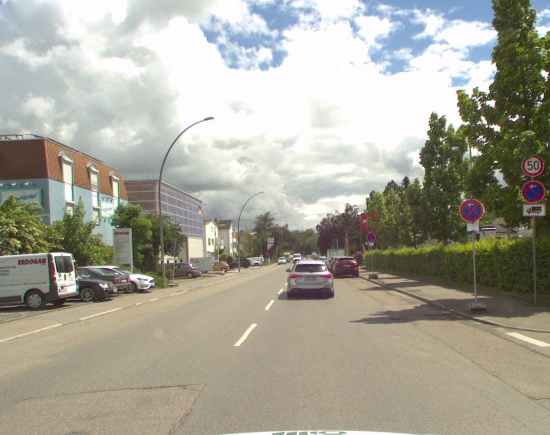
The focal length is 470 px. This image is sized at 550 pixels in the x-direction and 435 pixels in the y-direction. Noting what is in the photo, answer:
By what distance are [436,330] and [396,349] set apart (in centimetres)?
217

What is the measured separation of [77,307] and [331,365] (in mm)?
13916

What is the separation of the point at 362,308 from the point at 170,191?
5561 centimetres

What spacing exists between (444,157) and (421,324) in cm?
1523

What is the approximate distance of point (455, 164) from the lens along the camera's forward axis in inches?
913

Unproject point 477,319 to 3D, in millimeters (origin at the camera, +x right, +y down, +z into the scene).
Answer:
(4722, 2339, 10410)

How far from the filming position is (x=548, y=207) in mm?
12426

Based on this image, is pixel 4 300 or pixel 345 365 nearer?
pixel 345 365

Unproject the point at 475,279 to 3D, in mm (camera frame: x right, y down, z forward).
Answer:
(8113, 2476, 18170)

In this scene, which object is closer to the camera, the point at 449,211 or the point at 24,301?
the point at 24,301

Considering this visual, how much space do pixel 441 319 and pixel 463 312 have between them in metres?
0.99

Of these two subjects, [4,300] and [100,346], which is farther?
[4,300]

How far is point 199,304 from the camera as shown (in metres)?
17.2

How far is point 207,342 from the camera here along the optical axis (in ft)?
28.5

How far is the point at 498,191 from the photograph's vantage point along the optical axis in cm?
1342

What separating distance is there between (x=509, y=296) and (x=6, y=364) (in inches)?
517

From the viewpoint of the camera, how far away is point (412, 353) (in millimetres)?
7083

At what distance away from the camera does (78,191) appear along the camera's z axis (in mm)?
39765

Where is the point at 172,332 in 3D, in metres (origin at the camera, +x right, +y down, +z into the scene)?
(-2.21, 2.48, 10.18)

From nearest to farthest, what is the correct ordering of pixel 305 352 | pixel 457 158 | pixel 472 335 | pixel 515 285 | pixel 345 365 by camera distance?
pixel 345 365
pixel 305 352
pixel 472 335
pixel 515 285
pixel 457 158

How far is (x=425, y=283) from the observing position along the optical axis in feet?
73.5

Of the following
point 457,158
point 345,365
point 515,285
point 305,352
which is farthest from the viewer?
point 457,158

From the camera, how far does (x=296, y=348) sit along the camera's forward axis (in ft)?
25.3
